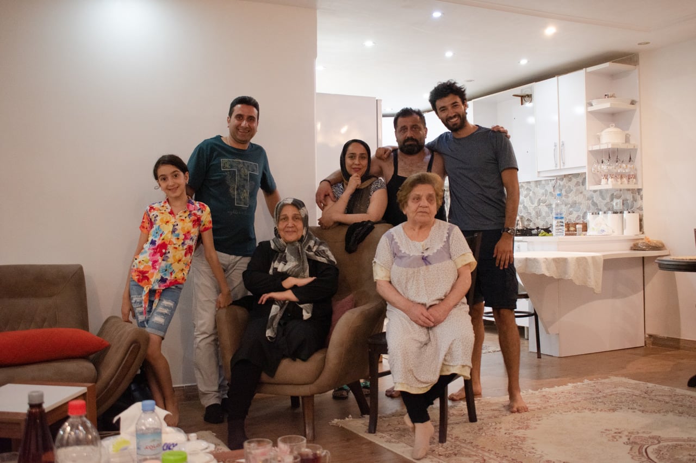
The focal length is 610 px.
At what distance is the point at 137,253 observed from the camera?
122 inches

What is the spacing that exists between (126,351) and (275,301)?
72 cm

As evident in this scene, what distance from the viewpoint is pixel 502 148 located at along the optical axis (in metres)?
3.27

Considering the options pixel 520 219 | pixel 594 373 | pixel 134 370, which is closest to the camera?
pixel 134 370

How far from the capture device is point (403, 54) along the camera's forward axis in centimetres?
532

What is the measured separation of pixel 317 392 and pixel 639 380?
2.34 m

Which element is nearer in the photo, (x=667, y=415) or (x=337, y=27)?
(x=667, y=415)

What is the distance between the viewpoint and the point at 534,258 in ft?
14.5

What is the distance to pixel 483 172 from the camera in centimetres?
331

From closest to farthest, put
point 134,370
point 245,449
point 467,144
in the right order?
point 245,449, point 134,370, point 467,144

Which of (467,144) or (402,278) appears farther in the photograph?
(467,144)

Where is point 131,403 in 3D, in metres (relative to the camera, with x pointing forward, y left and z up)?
(3.08, 1.10, -0.87)

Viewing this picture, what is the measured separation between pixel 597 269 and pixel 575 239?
0.55 metres

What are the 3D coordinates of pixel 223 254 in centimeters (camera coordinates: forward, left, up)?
(340, 70, -13)

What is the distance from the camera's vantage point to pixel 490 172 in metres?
3.30

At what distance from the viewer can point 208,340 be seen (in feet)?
10.7

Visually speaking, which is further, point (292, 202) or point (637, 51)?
point (637, 51)

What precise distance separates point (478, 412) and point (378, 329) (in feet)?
2.36

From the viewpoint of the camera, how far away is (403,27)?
4.60 metres

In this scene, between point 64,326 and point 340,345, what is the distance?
145 centimetres

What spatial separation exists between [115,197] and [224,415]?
4.67 ft

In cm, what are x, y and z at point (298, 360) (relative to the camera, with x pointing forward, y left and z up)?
(279, 23, -59)

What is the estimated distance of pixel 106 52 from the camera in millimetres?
3572
